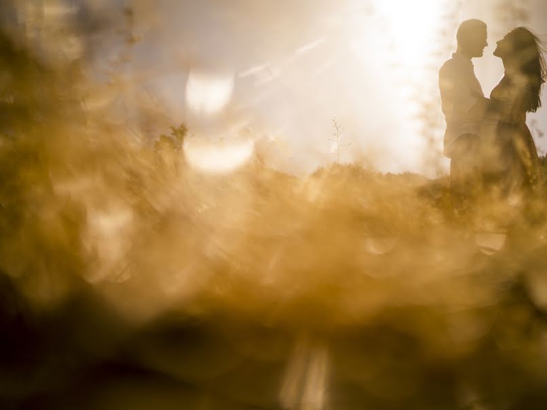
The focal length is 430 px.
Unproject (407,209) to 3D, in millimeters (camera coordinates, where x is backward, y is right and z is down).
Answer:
(-1052, 332, 11)

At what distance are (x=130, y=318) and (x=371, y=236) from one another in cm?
46

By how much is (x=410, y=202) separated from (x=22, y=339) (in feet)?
3.03

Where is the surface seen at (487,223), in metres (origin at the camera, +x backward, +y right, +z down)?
(-1.06, 0.54, 0.05)

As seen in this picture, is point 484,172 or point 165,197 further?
point 484,172

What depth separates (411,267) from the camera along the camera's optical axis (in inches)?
22.1

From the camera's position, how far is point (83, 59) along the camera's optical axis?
57 centimetres

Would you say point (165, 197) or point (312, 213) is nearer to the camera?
point (165, 197)

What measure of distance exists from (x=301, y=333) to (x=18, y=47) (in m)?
0.46

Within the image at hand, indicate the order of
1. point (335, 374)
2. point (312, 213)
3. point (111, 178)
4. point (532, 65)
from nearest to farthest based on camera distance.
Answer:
point (335, 374), point (111, 178), point (312, 213), point (532, 65)

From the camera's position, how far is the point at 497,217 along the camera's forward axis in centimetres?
105

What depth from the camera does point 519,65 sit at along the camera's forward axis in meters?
2.43

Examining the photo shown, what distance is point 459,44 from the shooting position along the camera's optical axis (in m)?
2.80

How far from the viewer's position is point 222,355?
46 centimetres

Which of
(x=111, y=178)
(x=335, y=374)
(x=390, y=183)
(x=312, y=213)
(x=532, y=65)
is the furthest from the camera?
(x=532, y=65)

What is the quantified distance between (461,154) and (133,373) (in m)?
2.36

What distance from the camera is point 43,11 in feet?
1.78

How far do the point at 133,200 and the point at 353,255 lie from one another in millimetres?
292

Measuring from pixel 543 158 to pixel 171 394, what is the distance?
91.5 inches

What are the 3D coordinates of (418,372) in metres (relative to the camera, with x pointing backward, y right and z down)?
(-0.46, 0.16, 0.18)

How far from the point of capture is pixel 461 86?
9.11 feet

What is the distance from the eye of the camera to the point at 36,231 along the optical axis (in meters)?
0.47

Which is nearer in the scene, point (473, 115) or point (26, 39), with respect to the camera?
point (26, 39)
